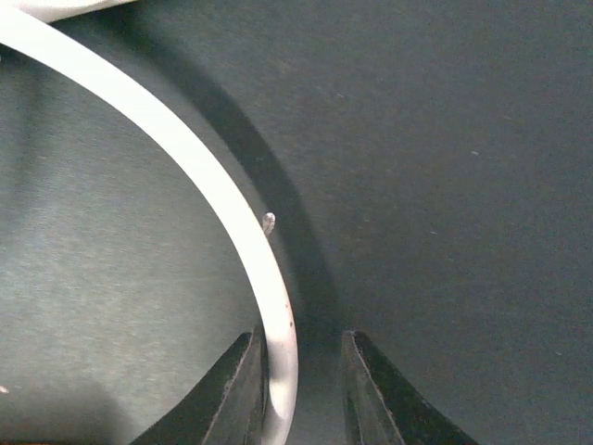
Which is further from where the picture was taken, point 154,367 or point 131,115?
point 154,367

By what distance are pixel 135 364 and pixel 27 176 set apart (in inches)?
2.27

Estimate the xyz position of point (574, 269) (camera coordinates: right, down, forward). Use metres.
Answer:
(0.079, 0.013, 0.101)

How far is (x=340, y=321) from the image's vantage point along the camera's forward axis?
10.0 centimetres

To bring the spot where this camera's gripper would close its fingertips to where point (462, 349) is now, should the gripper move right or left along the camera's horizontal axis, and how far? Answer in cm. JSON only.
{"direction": "right", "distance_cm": 4.5}

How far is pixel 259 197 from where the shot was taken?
96 mm

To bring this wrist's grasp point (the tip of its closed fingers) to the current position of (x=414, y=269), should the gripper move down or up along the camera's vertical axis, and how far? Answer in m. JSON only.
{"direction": "up", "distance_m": 0.021}

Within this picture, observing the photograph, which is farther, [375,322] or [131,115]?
[375,322]

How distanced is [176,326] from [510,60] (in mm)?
114

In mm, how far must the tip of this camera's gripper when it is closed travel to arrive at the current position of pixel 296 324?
7

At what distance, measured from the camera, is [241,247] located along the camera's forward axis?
0.283 ft

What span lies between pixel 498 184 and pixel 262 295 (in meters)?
0.069

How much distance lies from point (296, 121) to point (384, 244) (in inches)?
1.57

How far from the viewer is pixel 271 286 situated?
0.287 ft

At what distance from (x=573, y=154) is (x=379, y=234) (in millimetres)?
57

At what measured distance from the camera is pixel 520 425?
0.344 ft

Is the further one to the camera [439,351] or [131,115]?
[439,351]

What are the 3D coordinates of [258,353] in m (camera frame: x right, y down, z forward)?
(-0.008, 0.032, 0.088)

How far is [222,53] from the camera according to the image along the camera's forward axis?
92 mm

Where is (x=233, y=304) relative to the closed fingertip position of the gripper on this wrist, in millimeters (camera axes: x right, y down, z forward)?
(-19, -11, 3)

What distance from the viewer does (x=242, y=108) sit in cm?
9.3

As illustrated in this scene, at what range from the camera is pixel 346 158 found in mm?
95

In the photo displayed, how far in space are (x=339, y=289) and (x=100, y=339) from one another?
0.067m

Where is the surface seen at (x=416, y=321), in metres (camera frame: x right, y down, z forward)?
(0.034, 0.027, 0.101)

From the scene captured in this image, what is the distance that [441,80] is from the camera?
0.309 feet
